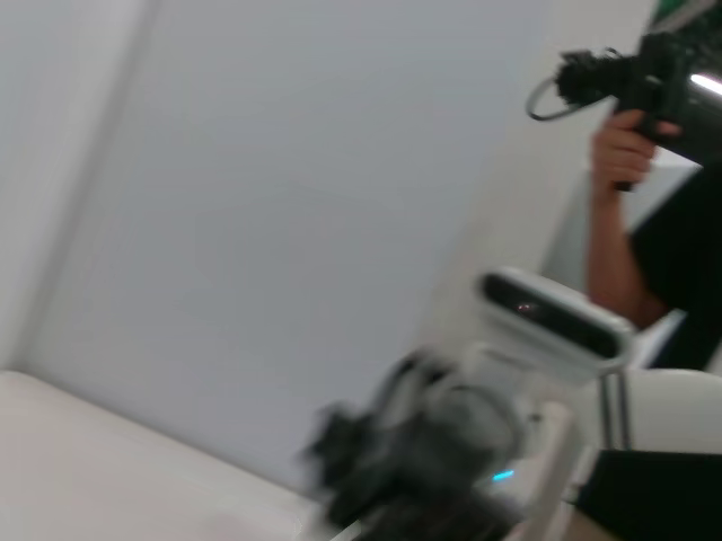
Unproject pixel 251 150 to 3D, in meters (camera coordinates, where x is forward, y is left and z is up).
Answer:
(0.701, 0.104, 0.126)

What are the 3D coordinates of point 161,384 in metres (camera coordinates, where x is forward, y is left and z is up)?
(0.738, 0.205, -0.119)

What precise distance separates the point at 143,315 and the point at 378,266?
0.252 m

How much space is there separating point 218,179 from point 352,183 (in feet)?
0.451

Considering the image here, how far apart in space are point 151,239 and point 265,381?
19.1 cm

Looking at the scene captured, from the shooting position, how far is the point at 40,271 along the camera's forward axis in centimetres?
71.2

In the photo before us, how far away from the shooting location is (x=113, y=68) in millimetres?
678

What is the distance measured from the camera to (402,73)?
69.0 centimetres

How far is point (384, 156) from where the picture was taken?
0.703 meters

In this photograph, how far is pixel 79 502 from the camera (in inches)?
21.54

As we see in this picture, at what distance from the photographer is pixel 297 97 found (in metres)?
0.693

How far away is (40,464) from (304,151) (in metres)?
0.374

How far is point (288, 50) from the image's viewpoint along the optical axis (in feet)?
2.246

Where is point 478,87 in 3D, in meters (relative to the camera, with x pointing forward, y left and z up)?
(0.696, -0.126, 0.188)

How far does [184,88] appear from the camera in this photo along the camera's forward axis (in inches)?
27.14

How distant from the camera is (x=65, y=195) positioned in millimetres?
695

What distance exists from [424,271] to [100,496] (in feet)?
1.218

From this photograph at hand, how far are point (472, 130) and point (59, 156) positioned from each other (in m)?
0.402
